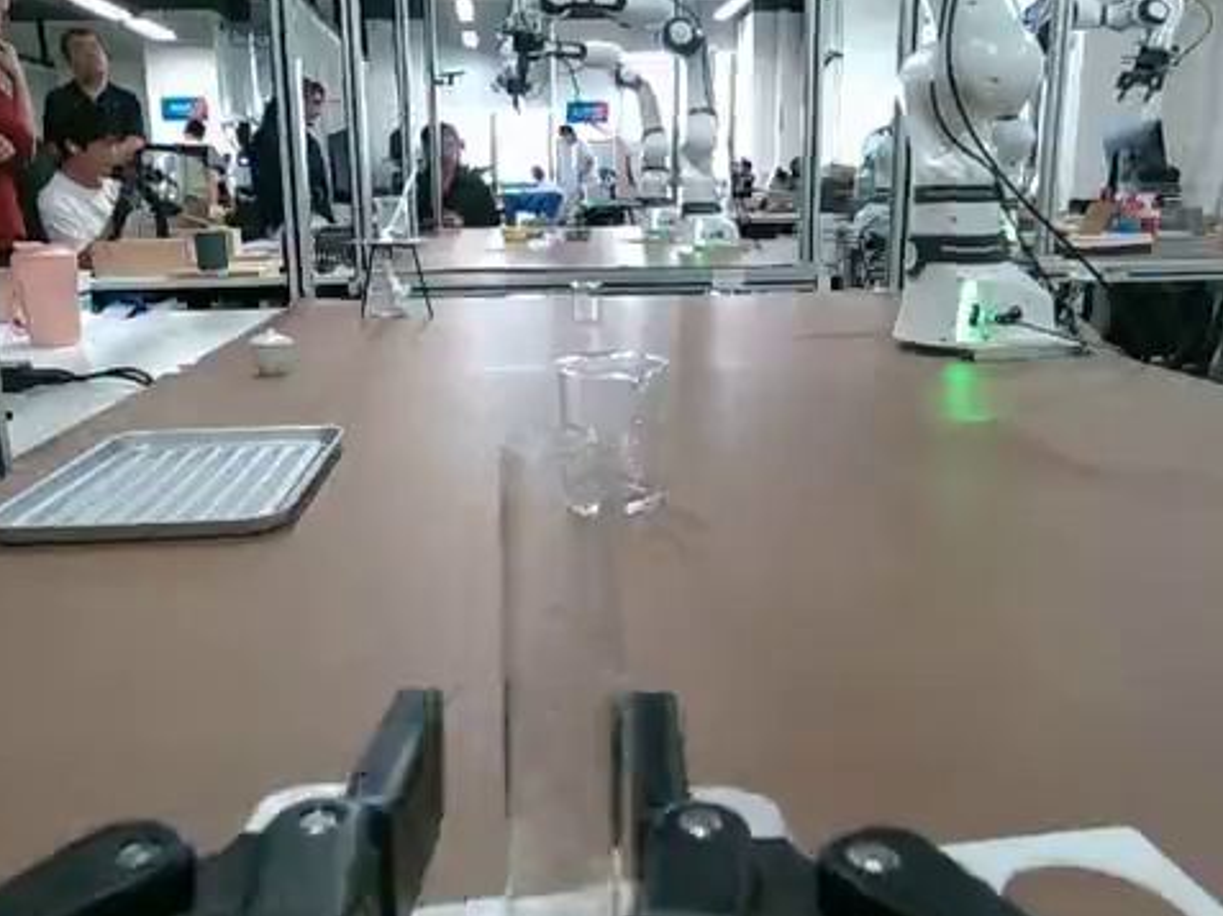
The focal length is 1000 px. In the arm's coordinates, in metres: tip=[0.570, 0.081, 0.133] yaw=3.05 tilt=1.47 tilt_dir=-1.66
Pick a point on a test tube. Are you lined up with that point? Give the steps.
Test tube: pixel (555, 688)
Where the gripper would land, going straight down: (539, 739)
Gap right in the image ~ 0.004 m
Gap up in the image ~ -0.023 m, after correcting for the viewing angle (in raw pixels, the point is above the landing spot)
Image right, in the arm's axes = (cos(yaw), sin(yaw)) = (cos(3.05), sin(3.05)) = (-0.996, 0.091)
Image up, in the arm's axes = (-sin(yaw), cos(yaw)) = (-0.091, -0.996)
Move = gap right * image right + gap up * image up = 0.004 * (-0.996, 0.091) + (-0.023) * (-0.091, -0.996) = (-0.002, 0.023) m
Target = tip + move = (0.570, 0.081) + (-0.002, 0.023) = (0.568, 0.104) m
Length of the move = sqrt((-0.002)**2 + 0.023**2) = 0.023 m
Lined up (within 0.02 m)? 0.023 >= 0.02, so no
